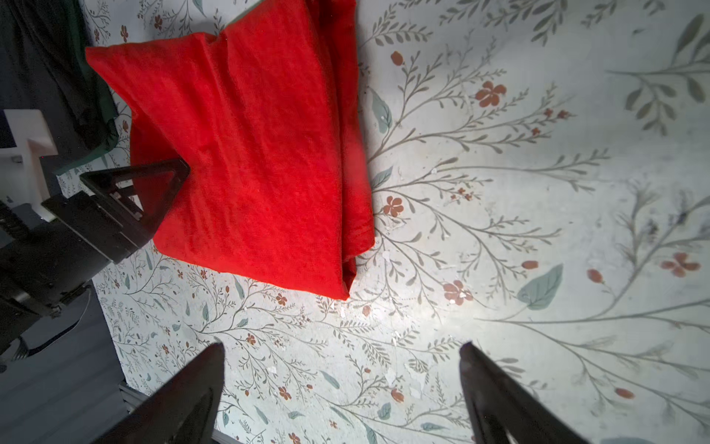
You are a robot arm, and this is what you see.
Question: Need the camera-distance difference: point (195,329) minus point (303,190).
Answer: Around 18.5 cm

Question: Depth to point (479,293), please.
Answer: Around 17.7 cm

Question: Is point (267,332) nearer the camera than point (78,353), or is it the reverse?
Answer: Point (267,332)

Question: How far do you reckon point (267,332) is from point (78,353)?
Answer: Around 60.2 cm

